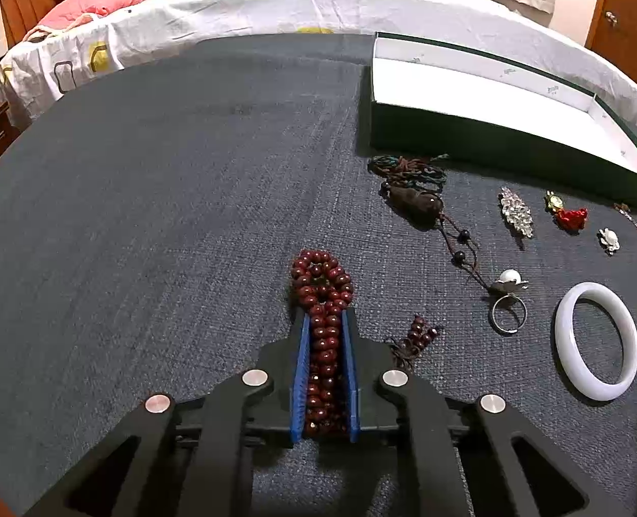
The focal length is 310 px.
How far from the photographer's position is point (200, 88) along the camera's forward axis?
0.863 feet

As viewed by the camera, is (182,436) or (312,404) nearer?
(182,436)

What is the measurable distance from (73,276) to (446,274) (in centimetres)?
20.5

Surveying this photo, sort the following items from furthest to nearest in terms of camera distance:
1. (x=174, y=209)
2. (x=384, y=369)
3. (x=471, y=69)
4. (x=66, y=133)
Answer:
1. (x=471, y=69)
2. (x=66, y=133)
3. (x=174, y=209)
4. (x=384, y=369)

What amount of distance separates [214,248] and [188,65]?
11.55 inches

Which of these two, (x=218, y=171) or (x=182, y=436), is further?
(x=218, y=171)

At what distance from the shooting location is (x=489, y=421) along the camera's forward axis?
0.060m

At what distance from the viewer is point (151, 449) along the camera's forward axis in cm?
5.2

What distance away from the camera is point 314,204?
17.1 centimetres

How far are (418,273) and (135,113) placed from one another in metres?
0.288

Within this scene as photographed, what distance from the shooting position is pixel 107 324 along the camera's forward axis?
12.7 centimetres

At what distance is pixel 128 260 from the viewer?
0.148 meters

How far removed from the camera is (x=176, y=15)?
468mm

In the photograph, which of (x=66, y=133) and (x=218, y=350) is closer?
(x=218, y=350)

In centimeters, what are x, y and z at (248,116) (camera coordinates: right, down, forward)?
(-5.6, -11.2, 22.8)

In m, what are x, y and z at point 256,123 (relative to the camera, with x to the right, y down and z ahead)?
(-0.048, -0.102, 0.221)

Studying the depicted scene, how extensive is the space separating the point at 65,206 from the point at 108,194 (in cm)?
4.2

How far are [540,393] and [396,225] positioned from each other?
11.4 centimetres

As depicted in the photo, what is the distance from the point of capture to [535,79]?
0.284 metres

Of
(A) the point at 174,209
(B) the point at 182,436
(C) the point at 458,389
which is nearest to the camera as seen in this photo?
(B) the point at 182,436

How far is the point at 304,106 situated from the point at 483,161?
0.481 feet

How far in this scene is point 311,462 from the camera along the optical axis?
0.321 feet

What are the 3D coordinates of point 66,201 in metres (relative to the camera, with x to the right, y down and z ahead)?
(-0.190, -0.040, 0.178)
